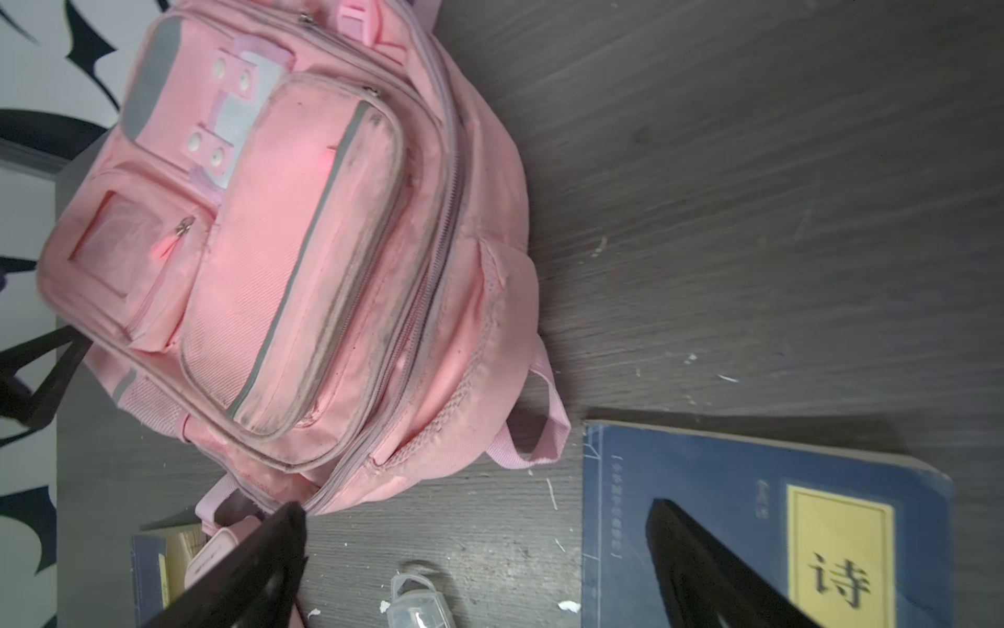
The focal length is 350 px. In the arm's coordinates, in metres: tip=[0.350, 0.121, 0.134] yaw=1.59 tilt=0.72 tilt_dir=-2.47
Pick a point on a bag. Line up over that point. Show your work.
Bag: at (287, 265)
Spot straight below the gripper: (578, 427)
Gap right in the picture ≈ -0.136 m
Gap up in the picture ≈ 0.085 m
Picture right, in the arm's axes = (cos(yaw), sin(yaw)) = (cos(1.59), sin(1.59)) = (-0.019, 1.000)
Picture up, in the arm's axes = (-sin(yaw), cos(yaw)) = (-1.000, -0.019)
Move = gap right · picture right + gap up · picture up = -0.136 · (-0.019, 1.000) + 0.085 · (-1.000, -0.019) = (-0.082, -0.138) m
New position = tip + move = (0.350, 0.121) + (-0.082, -0.138) = (0.268, -0.017) m
Length of the move = √((-0.082)² + (-0.138)²) = 0.161 m
Already lined up (within 0.02 m)? 0.161 ≥ 0.02, so no
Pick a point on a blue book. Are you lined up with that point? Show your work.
Blue book: at (834, 519)
Spot straight below the gripper: (578, 427)
Gap right in the picture ≈ 0.106 m
Gap up in the picture ≈ -0.023 m
Picture right, in the arm's axes = (cos(yaw), sin(yaw)) = (cos(1.59), sin(1.59)) = (-0.019, 1.000)
Picture up, in the arm's axes = (-sin(yaw), cos(yaw)) = (-1.000, -0.019)
Move = gap right · picture right + gap up · picture up = 0.106 · (-0.019, 1.000) + (-0.023) · (-1.000, -0.019) = (0.021, 0.106) m
New position = tip + move = (0.350, 0.121) + (0.021, 0.106) = (0.371, 0.227) m
Length of the move = √(0.021² + 0.106²) = 0.108 m
Lined up (within 0.02 m)? 0.108 ≥ 0.02, so no
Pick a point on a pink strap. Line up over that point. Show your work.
Pink strap: at (549, 448)
Spot straight below the gripper: (578, 427)
Gap right in the picture ≈ -0.015 m
Gap up in the picture ≈ -0.011 m
Picture right, in the arm's axes = (cos(yaw), sin(yaw)) = (cos(1.59), sin(1.59)) = (-0.019, 1.000)
Picture up, in the arm's axes = (-sin(yaw), cos(yaw)) = (-1.000, -0.019)
Move = gap right · picture right + gap up · picture up = -0.015 · (-0.019, 1.000) + (-0.011) · (-1.000, -0.019) = (0.011, -0.015) m
New position = tip + move = (0.350, 0.121) + (0.011, -0.015) = (0.361, 0.106) m
Length of the move = √(0.011² + (-0.015)²) = 0.019 m
Already lined up (within 0.02 m)? 0.019 < 0.02, so yes
